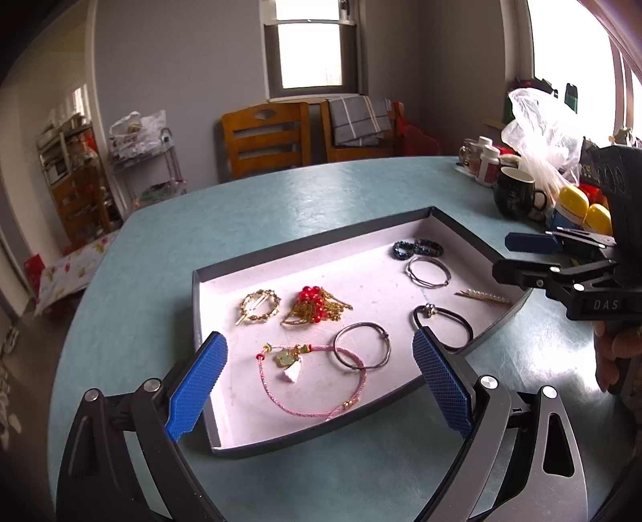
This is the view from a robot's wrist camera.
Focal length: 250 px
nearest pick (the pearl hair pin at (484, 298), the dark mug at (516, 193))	pearl hair pin
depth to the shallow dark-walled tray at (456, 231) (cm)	27
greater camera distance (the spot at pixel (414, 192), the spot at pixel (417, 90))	spot at pixel (417, 90)
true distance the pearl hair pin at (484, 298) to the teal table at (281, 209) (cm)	32
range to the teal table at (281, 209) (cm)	39
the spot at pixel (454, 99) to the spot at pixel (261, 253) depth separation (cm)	67
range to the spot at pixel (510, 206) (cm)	33
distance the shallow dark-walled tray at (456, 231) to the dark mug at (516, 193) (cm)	20
